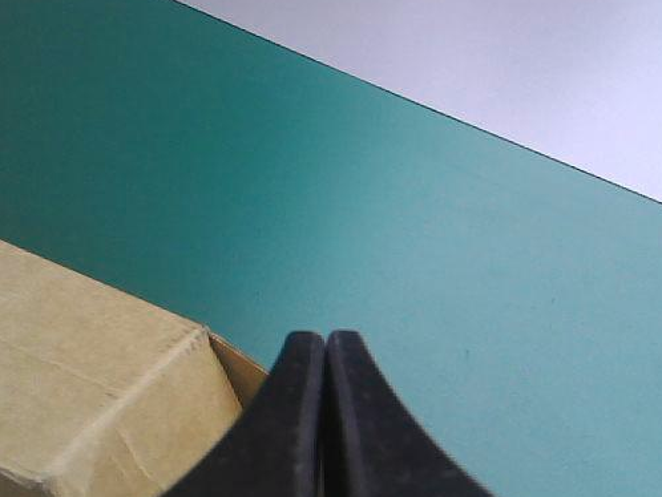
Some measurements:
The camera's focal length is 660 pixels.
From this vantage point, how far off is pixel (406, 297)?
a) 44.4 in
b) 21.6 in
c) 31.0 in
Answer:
b
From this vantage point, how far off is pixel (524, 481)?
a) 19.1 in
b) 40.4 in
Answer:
a
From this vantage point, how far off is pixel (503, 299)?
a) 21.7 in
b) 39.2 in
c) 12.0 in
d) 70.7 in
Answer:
a
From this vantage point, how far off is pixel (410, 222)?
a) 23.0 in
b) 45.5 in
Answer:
a
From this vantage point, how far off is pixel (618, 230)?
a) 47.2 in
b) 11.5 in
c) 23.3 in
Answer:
c
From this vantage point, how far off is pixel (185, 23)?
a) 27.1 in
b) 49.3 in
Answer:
a
